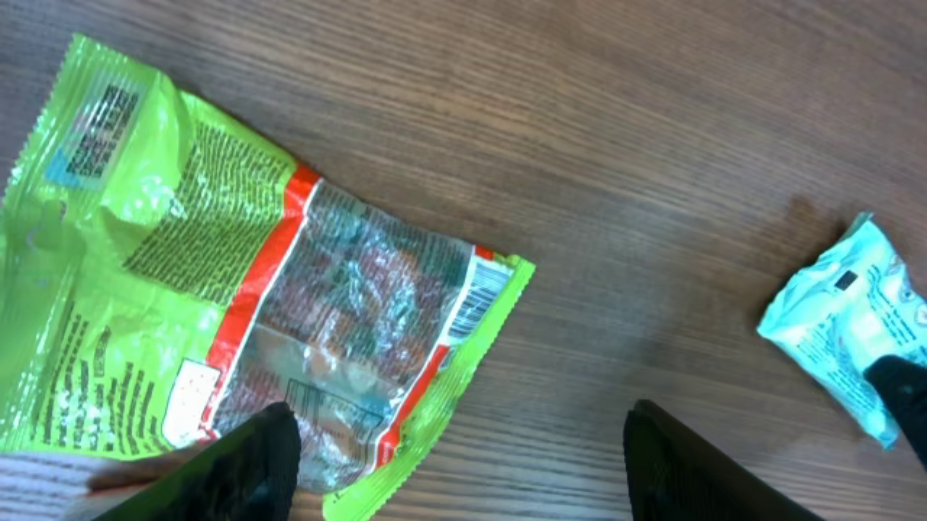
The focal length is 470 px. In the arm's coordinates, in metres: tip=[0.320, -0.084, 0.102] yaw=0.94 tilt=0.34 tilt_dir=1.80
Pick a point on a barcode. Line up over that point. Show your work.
Barcode: at (490, 274)
Going straight down, the gripper lands at: (412, 309)
Gap right in the picture ≈ 0.032 m
Gap up in the picture ≈ 0.010 m
Picture right, in the arm's axes = (cos(yaw), sin(yaw)) = (cos(0.94), sin(0.94)) = (0.590, 0.808)
Picture up, in the arm's axes = (-sin(yaw), cos(yaw)) = (-0.808, 0.590)
Move = gap right × picture right + gap up × picture up = 0.032 × (0.590, 0.808) + 0.010 × (-0.808, 0.590) = (0.011, 0.032) m
Target = tip + move = (0.320, -0.084) + (0.011, 0.032) = (0.331, -0.052) m
Distance to move = √(0.011² + 0.032²) = 0.034 m
Already lined up (within 0.02 m)? 0.034 ≥ 0.02, so no
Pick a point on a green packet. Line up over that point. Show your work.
Green packet: at (220, 291)
Going straight down, the gripper lands at: (412, 309)
Gap right in the picture ≈ -0.065 m
Gap up in the picture ≈ 0.009 m
Picture right, in the arm's axes = (cos(yaw), sin(yaw)) = (cos(0.94), sin(0.94)) = (0.590, 0.808)
Picture up, in the arm's axes = (-sin(yaw), cos(yaw)) = (-0.808, 0.590)
Move = gap right × picture right + gap up × picture up = -0.065 × (0.590, 0.808) + 0.009 × (-0.808, 0.590) = (-0.046, -0.047) m
Target = tip + move = (0.320, -0.084) + (-0.046, -0.047) = (0.274, -0.131) m
Distance to move = √((-0.046)² + (-0.047)²) = 0.066 m
Already lined up (within 0.02 m)? 0.066 ≥ 0.02, so no
